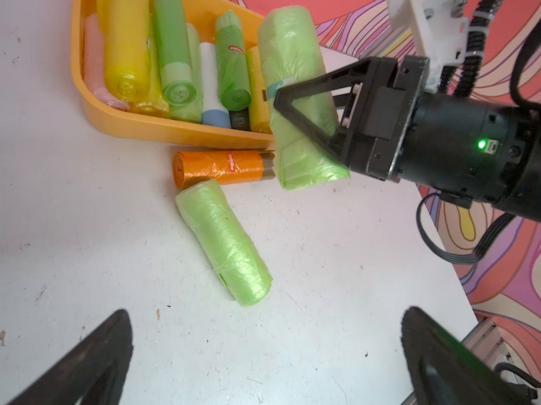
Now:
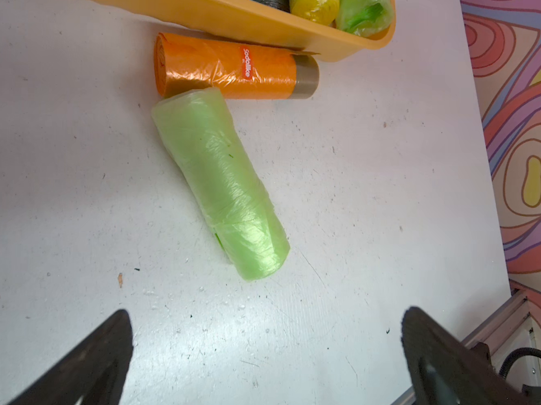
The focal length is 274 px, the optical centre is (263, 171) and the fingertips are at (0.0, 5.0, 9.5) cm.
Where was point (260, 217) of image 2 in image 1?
[249, 257]
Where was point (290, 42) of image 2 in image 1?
[256, 146]
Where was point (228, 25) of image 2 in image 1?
[217, 141]
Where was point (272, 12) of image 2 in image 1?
[241, 133]
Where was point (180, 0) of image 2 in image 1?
[188, 134]
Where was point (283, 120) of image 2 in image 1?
[259, 195]
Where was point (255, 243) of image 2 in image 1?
[247, 275]
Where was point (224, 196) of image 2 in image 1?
[224, 245]
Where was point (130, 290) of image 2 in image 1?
[164, 321]
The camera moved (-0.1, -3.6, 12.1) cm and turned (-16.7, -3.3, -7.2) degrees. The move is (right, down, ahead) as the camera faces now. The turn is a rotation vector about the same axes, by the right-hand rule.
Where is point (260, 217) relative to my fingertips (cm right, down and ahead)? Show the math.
In image 1: (249, 257)
Lens distortion: small, but non-square pixels can throw off triangulation
Estimated depth ~ 20.7 cm
Right of the camera ~ -0.3 cm
Down from the camera ~ 3.3 cm
Offset = (right, down, depth) - fingertips = (-0.3, 3.3, 20.7) - (0.0, 5.0, 9.5) = (-0.3, -1.7, 11.2) cm
Between the fingers? no
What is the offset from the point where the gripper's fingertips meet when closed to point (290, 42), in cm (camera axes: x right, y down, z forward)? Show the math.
In image 1: (256, 146)
Lens distortion: small, but non-square pixels can throw off triangulation
Estimated depth ~ 25.3 cm
Right of the camera ~ 2.4 cm
Down from the camera ~ -11.2 cm
Offset = (right, down, depth) - fingertips = (2.4, -11.2, 25.3) - (0.0, 5.0, 9.5) = (2.4, -16.2, 15.8) cm
Between the fingers? no
